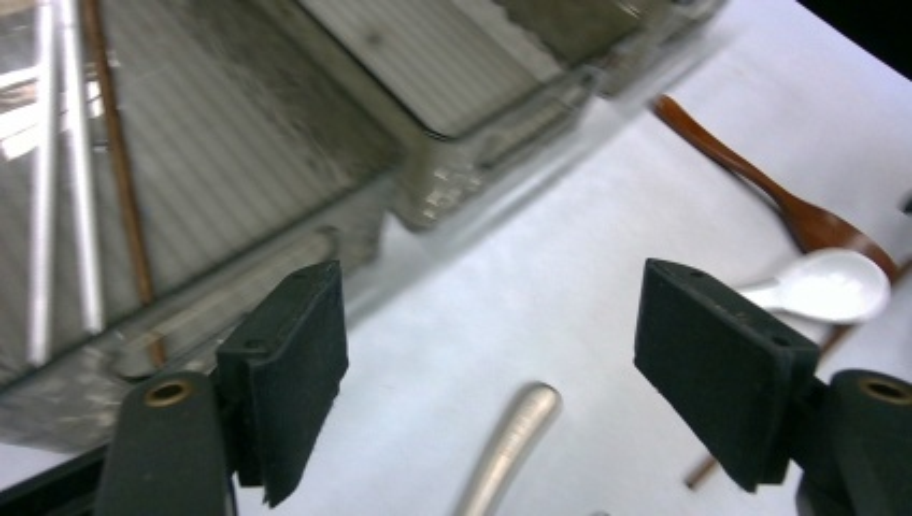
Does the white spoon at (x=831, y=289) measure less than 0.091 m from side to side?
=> yes
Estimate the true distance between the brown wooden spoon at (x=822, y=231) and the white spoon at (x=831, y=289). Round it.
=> ~0.04 m
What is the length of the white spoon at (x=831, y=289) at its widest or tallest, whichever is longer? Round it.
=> ~0.08 m
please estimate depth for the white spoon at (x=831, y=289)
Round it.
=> ~0.27 m
